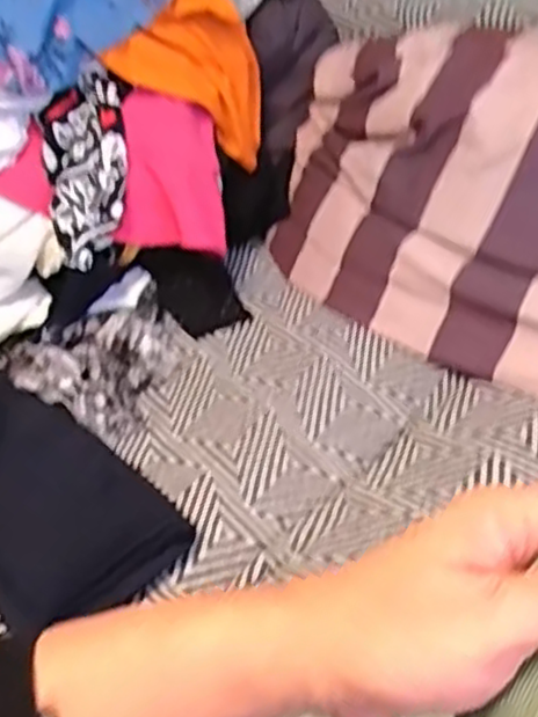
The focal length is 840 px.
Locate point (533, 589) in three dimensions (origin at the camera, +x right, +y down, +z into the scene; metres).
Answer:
(0.084, 0.073, 0.269)

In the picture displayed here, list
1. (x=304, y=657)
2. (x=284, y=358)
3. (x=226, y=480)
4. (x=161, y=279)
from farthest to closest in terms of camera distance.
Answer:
(x=161, y=279) → (x=284, y=358) → (x=226, y=480) → (x=304, y=657)

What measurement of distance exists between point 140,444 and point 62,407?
10.6 cm

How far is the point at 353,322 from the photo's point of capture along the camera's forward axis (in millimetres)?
1079

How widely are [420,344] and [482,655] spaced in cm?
76.9

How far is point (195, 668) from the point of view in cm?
28.7

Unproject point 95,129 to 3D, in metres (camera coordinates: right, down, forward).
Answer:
(-0.220, -0.291, 1.058)

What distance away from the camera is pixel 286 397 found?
998 mm

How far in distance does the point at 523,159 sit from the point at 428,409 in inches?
12.14

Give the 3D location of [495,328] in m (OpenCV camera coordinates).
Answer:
(0.261, -0.035, 0.961)

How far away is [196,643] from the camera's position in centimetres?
29.1

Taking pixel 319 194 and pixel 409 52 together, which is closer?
pixel 409 52

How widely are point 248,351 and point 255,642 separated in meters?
0.793

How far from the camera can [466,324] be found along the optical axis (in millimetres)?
983

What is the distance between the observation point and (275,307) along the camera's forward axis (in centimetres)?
114.6

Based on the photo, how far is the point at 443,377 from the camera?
100.2cm

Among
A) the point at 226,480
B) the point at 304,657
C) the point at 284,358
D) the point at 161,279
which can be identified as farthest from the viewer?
the point at 161,279

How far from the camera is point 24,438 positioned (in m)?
0.906

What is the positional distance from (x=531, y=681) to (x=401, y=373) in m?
0.747

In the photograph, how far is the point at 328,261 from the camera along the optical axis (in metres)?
1.122

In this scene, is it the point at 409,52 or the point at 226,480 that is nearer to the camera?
the point at 226,480

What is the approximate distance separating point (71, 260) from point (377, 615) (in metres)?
0.849
